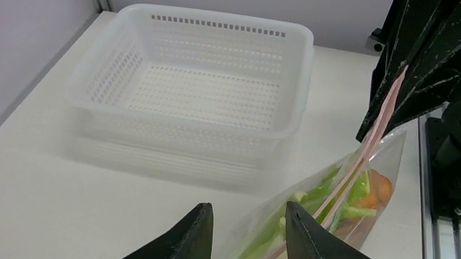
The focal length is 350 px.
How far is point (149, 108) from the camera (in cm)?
62.2
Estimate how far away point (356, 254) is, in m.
0.09
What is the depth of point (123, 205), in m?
0.51
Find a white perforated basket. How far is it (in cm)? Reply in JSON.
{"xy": [182, 80], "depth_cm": 66.5}
